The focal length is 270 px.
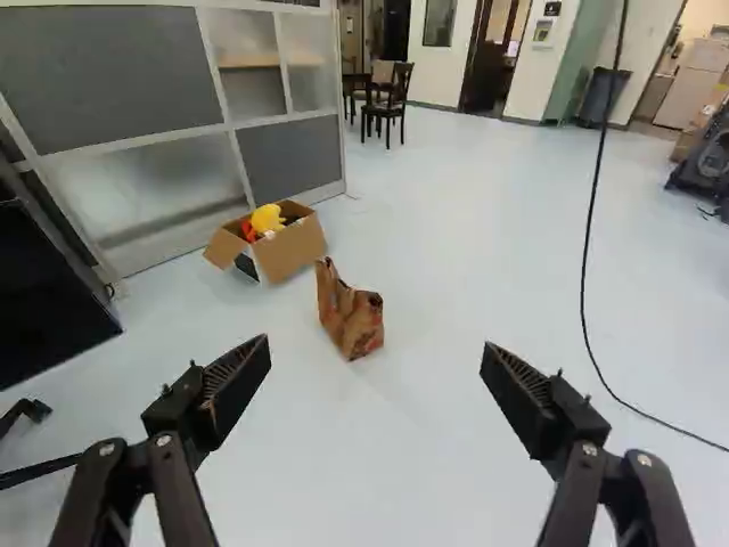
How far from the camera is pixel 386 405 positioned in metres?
1.010

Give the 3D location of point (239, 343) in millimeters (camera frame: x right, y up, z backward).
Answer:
(-609, -261, -1216)

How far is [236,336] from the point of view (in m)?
1.245

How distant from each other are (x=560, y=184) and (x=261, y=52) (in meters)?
2.820

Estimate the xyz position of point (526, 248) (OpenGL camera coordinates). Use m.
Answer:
(1.006, 0.242, -1.815)

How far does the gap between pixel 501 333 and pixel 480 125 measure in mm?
4966

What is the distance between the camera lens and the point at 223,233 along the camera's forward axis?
1344 millimetres

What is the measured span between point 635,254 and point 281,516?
2.369 metres

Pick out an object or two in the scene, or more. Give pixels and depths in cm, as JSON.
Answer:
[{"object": "pale floor", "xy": [456, 285], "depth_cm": 152.7}, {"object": "grey partition", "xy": [292, 158], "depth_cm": 193.5}]

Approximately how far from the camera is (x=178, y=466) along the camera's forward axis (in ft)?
0.306

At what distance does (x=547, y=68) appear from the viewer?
14.344 feet

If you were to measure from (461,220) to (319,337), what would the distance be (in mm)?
1467

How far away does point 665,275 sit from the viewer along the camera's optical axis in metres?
1.604

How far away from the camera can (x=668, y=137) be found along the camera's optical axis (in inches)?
171.67

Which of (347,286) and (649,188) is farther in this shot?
(649,188)

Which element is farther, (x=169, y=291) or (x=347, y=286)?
(x=169, y=291)

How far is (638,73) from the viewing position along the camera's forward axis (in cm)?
421.5

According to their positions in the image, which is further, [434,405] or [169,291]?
[169,291]
